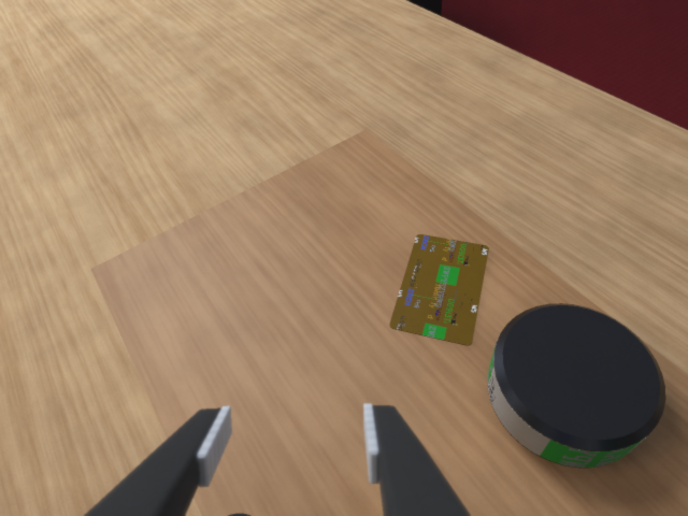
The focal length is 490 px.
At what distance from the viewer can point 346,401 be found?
292mm

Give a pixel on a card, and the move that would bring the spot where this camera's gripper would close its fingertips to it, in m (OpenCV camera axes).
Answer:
(441,289), offset (0.077, -0.012, 0.232)

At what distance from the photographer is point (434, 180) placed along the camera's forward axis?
41.0cm

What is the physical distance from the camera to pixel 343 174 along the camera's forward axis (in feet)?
1.390

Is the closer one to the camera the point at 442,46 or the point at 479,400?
the point at 479,400

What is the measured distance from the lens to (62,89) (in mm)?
565

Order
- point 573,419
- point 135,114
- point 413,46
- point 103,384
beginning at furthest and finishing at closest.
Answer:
point 413,46
point 135,114
point 103,384
point 573,419

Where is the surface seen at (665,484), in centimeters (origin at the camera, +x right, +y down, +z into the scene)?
(16.5, 11.6, 24.8)

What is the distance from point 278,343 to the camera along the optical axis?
0.322 metres

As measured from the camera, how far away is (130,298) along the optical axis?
358 mm

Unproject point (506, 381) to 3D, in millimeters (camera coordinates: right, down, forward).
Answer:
(85, 65, 255)

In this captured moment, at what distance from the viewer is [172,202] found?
1.384 feet

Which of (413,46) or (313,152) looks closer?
(313,152)

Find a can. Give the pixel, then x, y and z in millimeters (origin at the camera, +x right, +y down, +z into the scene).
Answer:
(574, 385), at (118, 65, 250)

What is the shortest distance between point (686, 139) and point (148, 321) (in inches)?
18.06

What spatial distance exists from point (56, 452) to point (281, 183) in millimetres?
254

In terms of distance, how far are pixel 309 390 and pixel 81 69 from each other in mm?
523

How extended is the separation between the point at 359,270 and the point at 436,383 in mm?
101

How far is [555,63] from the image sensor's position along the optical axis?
5.996 ft
